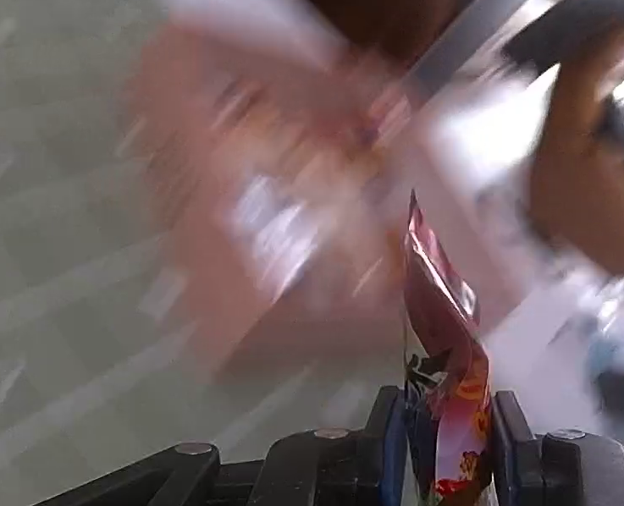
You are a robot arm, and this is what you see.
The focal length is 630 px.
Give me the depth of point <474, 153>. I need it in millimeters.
2711 millimeters
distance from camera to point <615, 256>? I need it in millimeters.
1808 millimeters
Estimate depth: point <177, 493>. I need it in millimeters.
85 millimeters
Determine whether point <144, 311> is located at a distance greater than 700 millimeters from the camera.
no
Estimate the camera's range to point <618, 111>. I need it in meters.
1.900 meters
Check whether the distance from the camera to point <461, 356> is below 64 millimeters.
no
